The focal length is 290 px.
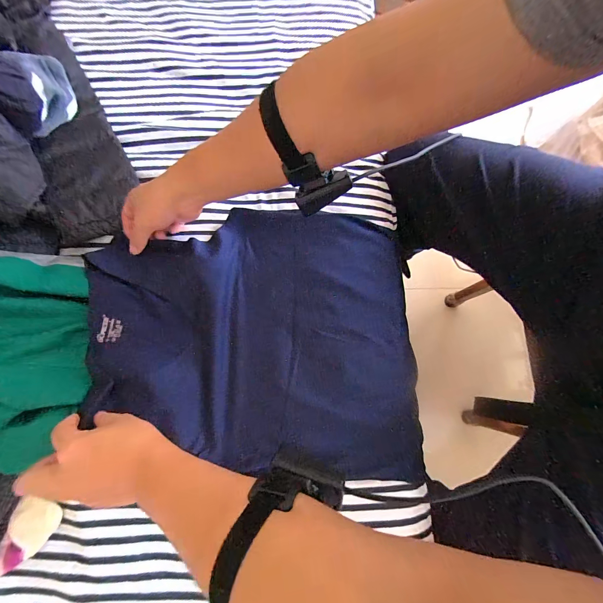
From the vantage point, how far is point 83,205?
0.456m

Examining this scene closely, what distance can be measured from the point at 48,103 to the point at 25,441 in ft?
1.628

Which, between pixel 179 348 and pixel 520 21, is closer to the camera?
pixel 520 21

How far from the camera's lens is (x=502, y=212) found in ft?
1.461

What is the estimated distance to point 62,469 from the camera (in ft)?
0.890

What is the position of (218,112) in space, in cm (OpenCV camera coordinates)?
(-14.7, -33.8, 52.1)

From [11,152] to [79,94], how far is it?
0.535ft

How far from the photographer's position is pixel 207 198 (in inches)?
14.36

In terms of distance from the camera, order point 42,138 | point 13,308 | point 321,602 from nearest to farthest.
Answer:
point 321,602, point 13,308, point 42,138

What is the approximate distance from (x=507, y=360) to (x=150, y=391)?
0.976 m

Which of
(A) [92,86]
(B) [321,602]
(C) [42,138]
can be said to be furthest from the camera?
(A) [92,86]

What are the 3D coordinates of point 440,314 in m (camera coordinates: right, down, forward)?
(0.453, 0.041, 0.950)

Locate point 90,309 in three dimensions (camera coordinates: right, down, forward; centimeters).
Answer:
(-28.8, 1.1, 39.9)

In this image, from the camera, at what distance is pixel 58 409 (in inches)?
13.87

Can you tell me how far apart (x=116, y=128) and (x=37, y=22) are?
26.0cm

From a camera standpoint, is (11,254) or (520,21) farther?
(11,254)

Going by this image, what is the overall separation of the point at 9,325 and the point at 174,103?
17.30 inches

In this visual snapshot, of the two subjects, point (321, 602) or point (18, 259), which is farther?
point (18, 259)

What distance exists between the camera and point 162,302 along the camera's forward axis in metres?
0.433

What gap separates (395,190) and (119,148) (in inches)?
18.54

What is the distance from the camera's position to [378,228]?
0.473m

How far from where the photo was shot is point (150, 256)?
43.8 centimetres

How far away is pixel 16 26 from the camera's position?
0.502 m
